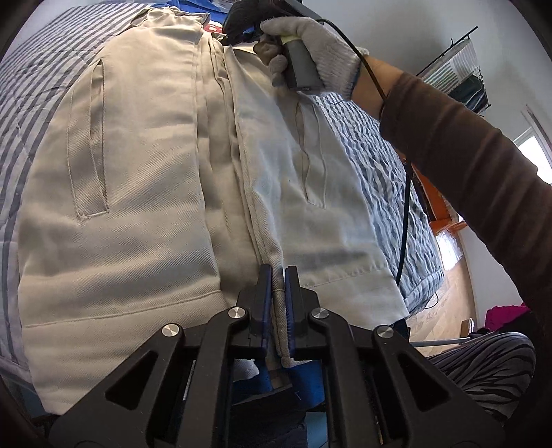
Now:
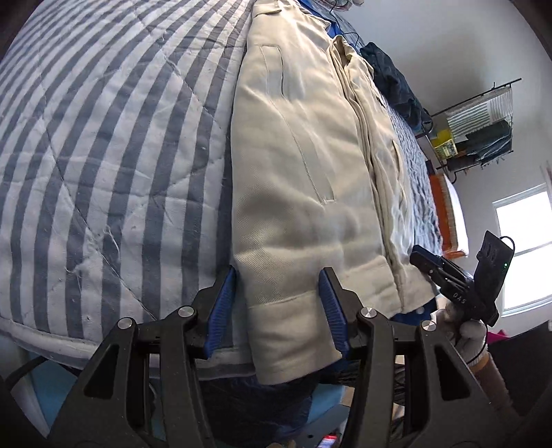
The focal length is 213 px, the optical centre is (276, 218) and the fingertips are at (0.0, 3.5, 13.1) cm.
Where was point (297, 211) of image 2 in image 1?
[44, 237]
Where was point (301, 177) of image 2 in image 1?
[61, 196]
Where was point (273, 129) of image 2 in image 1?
[48, 151]
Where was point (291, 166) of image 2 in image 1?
[51, 187]
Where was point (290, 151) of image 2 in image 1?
[55, 169]
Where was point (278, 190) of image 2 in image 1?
[29, 219]
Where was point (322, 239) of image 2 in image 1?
[74, 264]
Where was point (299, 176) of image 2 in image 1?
[59, 195]
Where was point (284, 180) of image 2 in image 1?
[41, 205]
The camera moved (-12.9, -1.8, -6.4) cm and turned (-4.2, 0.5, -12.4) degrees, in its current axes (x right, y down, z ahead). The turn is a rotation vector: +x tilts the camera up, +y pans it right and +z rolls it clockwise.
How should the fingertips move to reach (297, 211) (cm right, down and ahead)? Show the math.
Same point in image 1: (44, 237)
Lens distortion: too large to triangulate
Estimated depth: about 11.8 cm
Right of the camera = (x - centre x) * depth / focal length = (297 - 276) * 11.8 / 213 = 1.2 cm
Down from the camera = (y - centre y) * depth / focal length = (211 - 218) * 11.8 / 213 = -0.4 cm
Offset = (right, down, depth) - fingertips = (1.2, -0.4, 11.8) - (0.0, 3.5, 13.1) = (1.2, -3.9, -1.3) cm
Between the fingers? no
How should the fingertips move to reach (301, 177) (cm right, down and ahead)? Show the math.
Same point in image 1: (61, 196)
Lens distortion: too large to triangulate
Estimated depth: about 12.9 cm
Right of the camera = (x - centre x) * depth / focal length = (301 - 276) * 12.9 / 213 = 1.5 cm
Down from the camera = (y - centre y) * depth / focal length = (177 - 218) * 12.9 / 213 = -2.5 cm
Offset = (right, down, depth) - fingertips = (1.5, -2.5, 12.9) - (0.0, 3.5, 13.1) = (1.5, -6.0, -0.2) cm
Between the fingers? no
